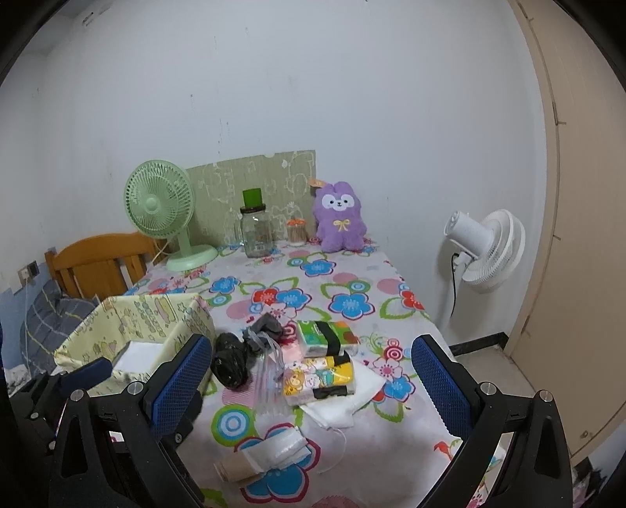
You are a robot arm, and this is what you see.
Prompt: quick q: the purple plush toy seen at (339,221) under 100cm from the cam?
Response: Yes

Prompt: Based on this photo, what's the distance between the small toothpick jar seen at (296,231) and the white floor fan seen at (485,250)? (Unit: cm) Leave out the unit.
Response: 58.9

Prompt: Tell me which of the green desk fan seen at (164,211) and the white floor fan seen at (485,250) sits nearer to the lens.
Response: green desk fan

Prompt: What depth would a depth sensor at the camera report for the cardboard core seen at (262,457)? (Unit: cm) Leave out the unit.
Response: 17.0

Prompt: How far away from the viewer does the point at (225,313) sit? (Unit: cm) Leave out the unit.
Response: 42.0

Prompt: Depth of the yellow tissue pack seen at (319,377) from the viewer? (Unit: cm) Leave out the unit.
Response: 22.2

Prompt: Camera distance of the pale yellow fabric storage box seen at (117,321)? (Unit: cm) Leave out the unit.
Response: 30.2

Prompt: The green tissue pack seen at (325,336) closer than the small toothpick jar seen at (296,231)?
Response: Yes

